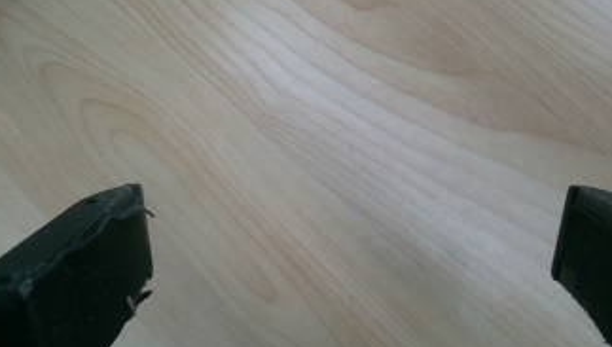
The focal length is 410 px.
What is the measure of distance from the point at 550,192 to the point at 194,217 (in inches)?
5.74

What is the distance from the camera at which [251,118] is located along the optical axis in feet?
0.59

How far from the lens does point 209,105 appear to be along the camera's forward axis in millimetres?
184

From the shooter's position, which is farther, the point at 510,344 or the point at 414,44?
the point at 414,44

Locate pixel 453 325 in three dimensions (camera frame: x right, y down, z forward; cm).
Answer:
(5.6, 5.8, 15.5)

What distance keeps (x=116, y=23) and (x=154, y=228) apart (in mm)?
101

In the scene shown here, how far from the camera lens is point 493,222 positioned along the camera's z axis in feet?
0.53

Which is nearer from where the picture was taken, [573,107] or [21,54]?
[573,107]

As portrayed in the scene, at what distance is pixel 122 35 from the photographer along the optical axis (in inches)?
7.75

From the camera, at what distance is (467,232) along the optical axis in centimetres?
16.2

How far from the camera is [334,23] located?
0.614ft

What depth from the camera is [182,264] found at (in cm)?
17.0

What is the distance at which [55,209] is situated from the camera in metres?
0.18

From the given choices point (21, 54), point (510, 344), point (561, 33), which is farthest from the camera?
point (21, 54)

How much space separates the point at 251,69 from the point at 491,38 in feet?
0.35

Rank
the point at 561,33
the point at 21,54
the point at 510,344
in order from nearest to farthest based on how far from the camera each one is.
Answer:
1. the point at 510,344
2. the point at 561,33
3. the point at 21,54

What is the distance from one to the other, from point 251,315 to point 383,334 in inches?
2.05

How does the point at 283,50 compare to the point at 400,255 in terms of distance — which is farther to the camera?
the point at 283,50

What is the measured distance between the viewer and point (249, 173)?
17.6 cm

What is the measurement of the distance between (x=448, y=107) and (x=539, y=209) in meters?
0.06

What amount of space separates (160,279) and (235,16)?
0.401ft

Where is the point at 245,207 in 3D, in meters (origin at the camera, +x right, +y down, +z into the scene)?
(-0.025, 0.014, 0.173)

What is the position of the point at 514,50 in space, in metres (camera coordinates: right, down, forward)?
(0.091, -0.054, 0.176)
